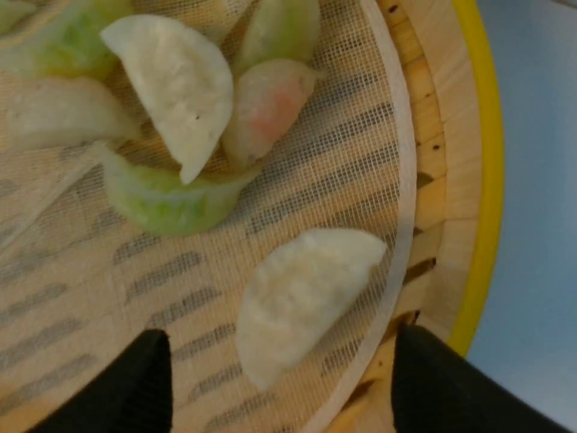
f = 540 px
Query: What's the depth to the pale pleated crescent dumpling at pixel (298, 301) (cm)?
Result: Approx. 19.3 cm.
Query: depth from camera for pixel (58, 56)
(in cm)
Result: Approx. 18.7 cm.
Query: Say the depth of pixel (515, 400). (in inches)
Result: Approx. 3.4 in.
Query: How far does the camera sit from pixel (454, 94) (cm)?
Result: Approx. 18.5 cm.
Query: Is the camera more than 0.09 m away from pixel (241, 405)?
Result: Yes.
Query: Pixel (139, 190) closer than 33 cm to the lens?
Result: Yes.
